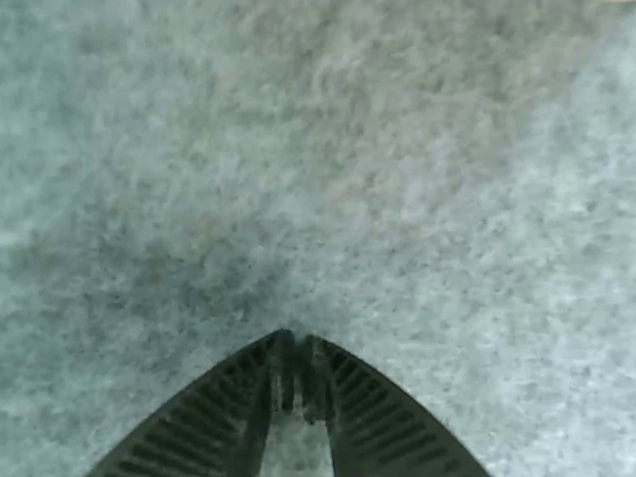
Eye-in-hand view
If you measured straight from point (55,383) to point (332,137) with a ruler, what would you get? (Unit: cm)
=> About 10.0 cm.
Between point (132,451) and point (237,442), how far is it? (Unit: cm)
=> About 1.7 cm.
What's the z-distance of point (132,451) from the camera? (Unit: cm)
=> About 8.7 cm.
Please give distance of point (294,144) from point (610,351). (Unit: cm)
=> About 10.0 cm.
